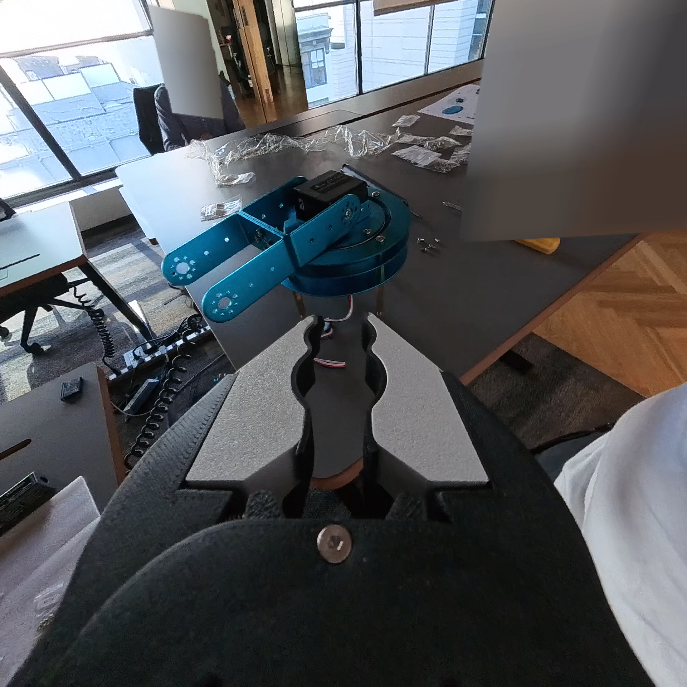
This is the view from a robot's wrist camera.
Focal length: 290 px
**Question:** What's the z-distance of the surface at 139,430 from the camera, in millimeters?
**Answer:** 1411

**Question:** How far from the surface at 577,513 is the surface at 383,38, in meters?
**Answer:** 5.064

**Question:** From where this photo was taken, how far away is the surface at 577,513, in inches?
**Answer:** 9.9

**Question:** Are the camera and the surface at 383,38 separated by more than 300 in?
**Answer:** No

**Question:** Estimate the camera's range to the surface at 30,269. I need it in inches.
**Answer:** 45.7

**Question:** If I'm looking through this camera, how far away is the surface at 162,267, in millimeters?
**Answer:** 183

